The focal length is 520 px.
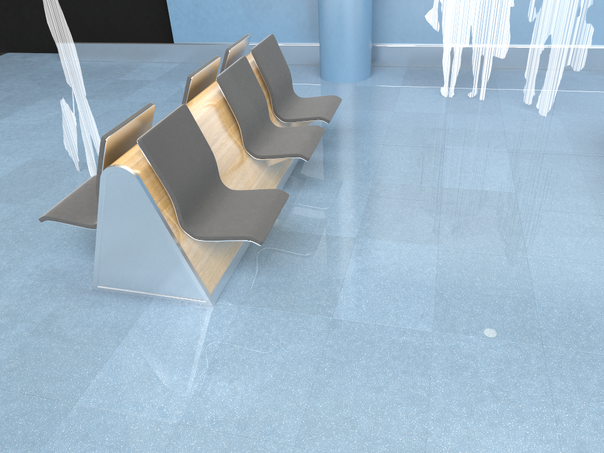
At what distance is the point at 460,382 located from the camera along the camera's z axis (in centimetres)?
225

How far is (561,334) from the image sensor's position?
2.46 metres

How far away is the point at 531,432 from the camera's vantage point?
2.03 meters

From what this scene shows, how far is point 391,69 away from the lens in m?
6.20

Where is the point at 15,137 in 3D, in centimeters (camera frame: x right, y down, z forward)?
(-272, -84, 496)

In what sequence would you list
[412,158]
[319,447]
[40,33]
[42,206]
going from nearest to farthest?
[319,447], [42,206], [412,158], [40,33]

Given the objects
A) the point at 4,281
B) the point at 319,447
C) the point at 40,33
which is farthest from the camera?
the point at 40,33

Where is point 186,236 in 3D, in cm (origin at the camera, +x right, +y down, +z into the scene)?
(-59, 5, 267)

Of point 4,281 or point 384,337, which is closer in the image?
point 384,337

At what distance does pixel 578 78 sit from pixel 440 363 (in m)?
4.54

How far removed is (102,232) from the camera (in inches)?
105

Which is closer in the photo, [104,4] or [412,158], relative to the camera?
[412,158]

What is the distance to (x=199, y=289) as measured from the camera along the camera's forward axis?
271 centimetres

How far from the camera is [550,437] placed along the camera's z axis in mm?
2010

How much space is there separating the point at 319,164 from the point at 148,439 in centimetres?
255

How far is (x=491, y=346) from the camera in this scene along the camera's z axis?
2418mm

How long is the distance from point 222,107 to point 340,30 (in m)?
2.79

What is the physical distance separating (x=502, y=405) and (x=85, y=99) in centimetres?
317

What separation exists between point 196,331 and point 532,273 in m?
1.81

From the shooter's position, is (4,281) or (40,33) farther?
(40,33)

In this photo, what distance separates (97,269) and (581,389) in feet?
7.89

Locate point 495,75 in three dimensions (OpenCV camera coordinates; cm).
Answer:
(214, -168, 581)

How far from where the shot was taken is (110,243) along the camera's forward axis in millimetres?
2704
